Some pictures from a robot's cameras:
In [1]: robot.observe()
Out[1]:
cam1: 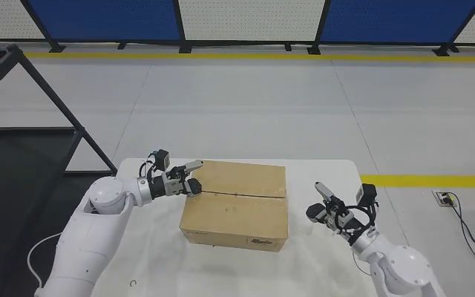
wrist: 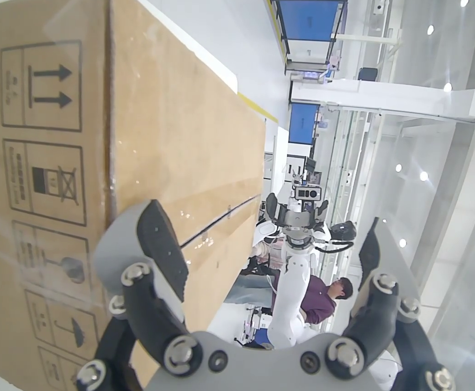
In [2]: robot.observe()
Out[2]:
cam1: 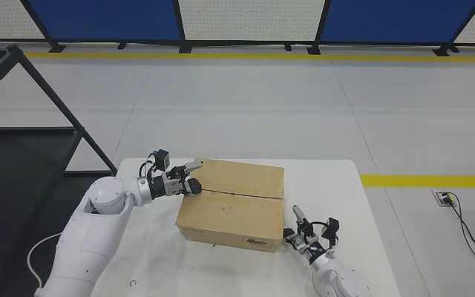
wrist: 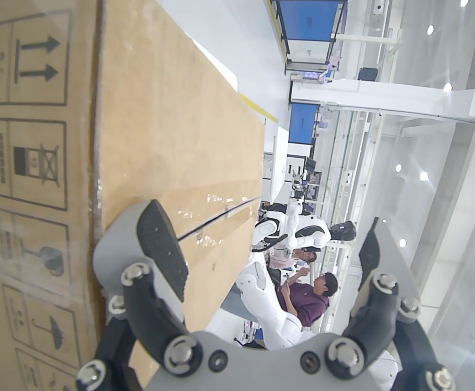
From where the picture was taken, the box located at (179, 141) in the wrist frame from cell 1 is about 0.13 metres away.
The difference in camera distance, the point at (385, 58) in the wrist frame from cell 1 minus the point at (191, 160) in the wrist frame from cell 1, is 4.48 metres.
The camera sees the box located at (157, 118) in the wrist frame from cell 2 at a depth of 0.11 metres.
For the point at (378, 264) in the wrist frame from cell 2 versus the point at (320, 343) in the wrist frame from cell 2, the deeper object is the point at (378, 264) in the wrist frame from cell 2.
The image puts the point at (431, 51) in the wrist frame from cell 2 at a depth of 3.99 metres.
